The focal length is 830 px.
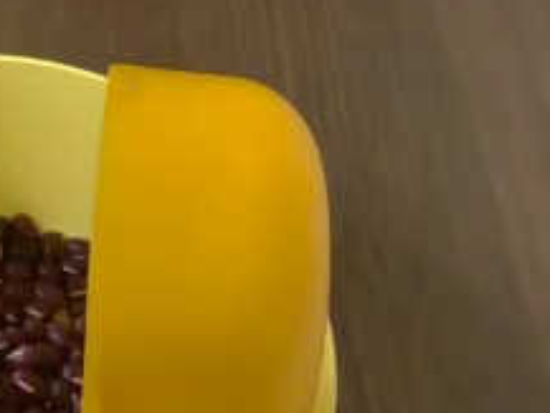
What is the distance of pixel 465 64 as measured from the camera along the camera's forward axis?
0.394 metres

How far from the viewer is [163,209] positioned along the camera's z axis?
9.6 cm

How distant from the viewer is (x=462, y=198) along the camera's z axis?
1.130ft

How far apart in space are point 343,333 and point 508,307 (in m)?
0.074

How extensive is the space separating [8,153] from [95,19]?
13.8cm

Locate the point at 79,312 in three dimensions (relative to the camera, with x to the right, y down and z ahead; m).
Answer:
(-0.046, 0.025, 0.188)

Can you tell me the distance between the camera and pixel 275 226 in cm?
10.1

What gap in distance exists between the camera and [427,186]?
1.112 feet

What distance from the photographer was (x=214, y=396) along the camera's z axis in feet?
0.314

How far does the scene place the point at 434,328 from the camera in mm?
301

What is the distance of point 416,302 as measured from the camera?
304 millimetres

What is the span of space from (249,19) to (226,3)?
0.011 meters

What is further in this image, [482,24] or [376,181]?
[482,24]

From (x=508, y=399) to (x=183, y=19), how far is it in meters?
0.183

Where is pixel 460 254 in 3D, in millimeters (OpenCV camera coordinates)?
(66, 19, 326)

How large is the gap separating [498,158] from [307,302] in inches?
11.12

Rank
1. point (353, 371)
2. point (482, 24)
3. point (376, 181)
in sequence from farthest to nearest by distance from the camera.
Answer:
point (482, 24) > point (376, 181) > point (353, 371)

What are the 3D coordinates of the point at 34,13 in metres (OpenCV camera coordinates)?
(-0.088, -0.071, 0.297)

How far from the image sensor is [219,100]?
0.111 meters

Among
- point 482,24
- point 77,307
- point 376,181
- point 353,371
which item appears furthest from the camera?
point 482,24

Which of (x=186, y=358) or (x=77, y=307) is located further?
(x=77, y=307)

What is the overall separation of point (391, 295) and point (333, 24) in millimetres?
130
